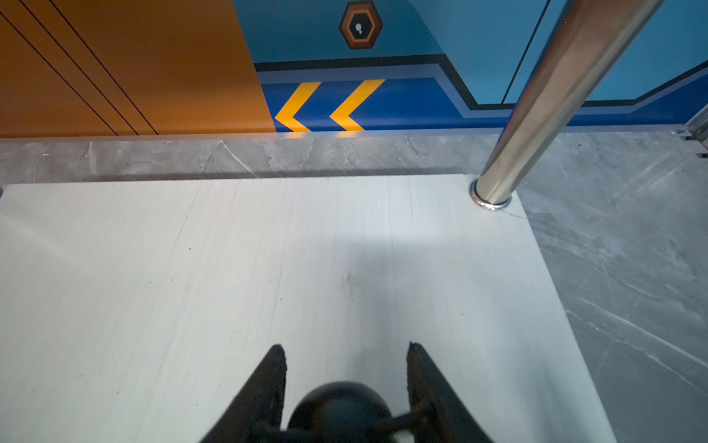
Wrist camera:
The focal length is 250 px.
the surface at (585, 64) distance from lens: 11.4 cm
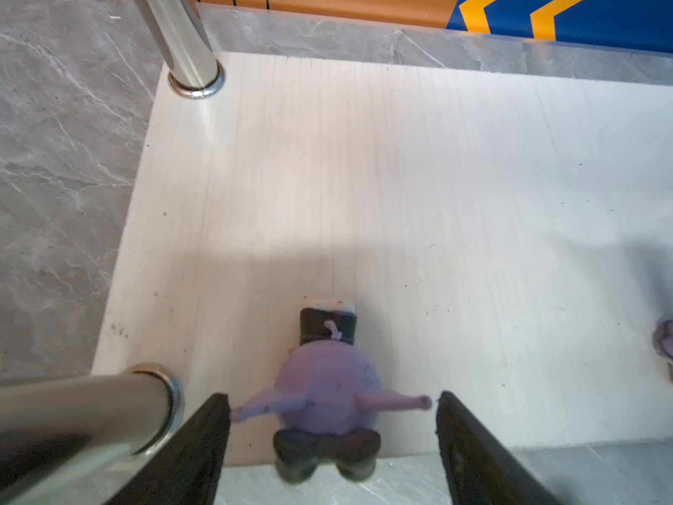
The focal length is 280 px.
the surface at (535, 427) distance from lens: 12.3 cm
